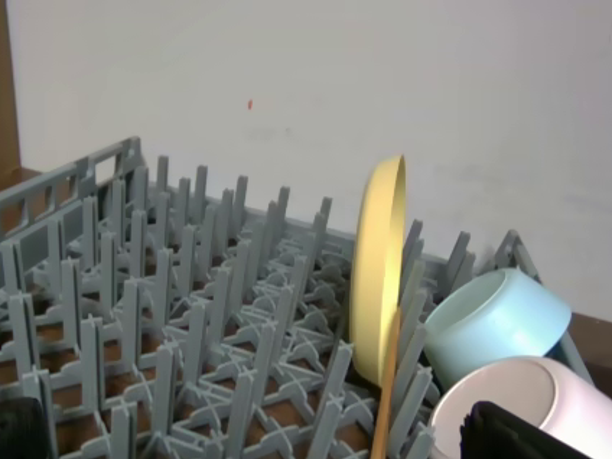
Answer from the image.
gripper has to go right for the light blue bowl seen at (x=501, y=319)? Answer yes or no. Yes.
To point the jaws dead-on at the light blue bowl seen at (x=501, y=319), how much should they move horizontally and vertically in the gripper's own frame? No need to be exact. 7 inches right, 5 inches down.
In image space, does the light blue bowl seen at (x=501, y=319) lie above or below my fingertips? Above.
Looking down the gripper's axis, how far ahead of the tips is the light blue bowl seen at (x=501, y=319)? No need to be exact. About 8 inches.
